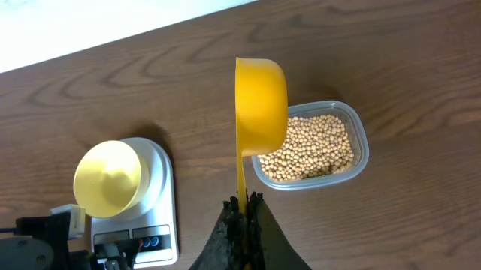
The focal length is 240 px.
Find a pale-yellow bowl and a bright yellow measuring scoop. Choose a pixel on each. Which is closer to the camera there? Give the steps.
Pale-yellow bowl: pixel (110, 180), depth ~ 41.7 cm
Bright yellow measuring scoop: pixel (261, 89), depth ~ 10.7 cm
Compare the depths: 10.7 < 41.7
Closer: bright yellow measuring scoop
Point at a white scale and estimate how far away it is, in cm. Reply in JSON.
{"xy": [144, 222], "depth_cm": 40.7}
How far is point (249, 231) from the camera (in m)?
0.07
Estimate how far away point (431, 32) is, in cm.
43.9
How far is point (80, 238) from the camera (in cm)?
44.3
